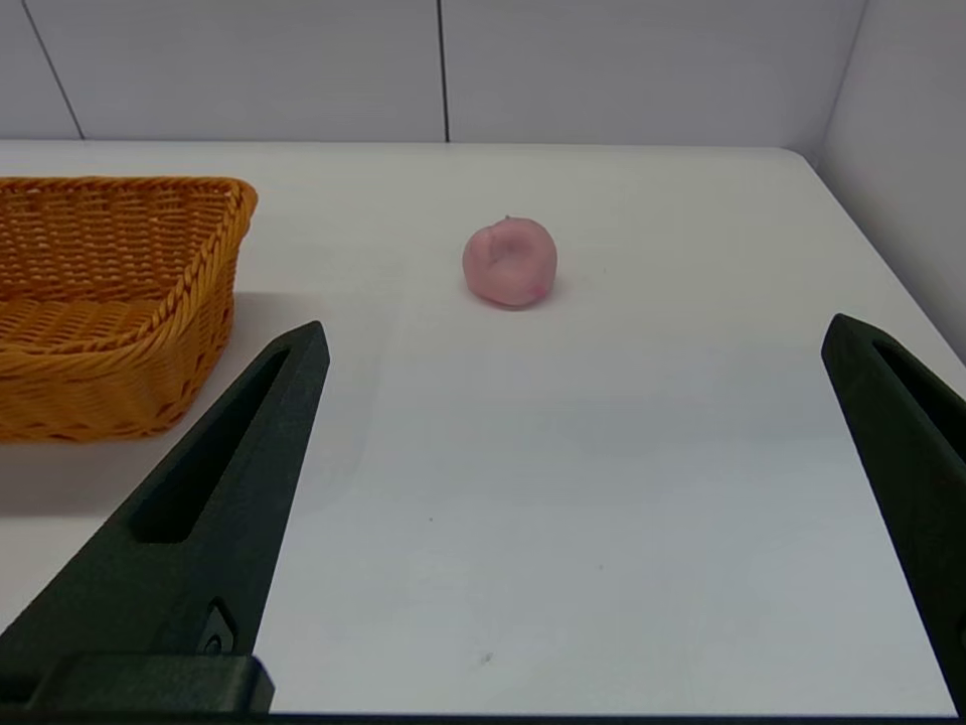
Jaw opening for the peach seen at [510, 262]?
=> around 6.7 cm
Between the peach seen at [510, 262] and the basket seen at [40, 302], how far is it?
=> around 33.4 cm
